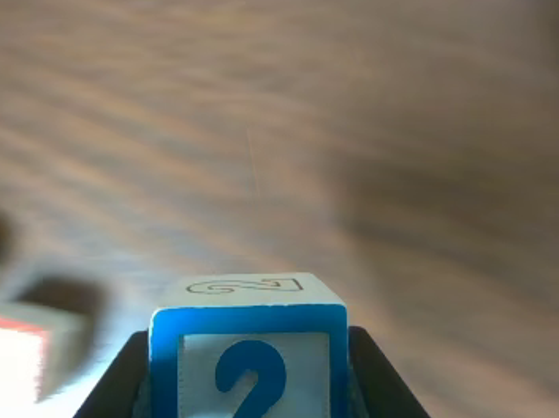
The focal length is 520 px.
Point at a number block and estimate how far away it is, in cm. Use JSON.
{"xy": [8, 349], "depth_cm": 15.7}
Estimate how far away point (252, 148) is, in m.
0.188
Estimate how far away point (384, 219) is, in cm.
18.0
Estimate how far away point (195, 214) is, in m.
0.187
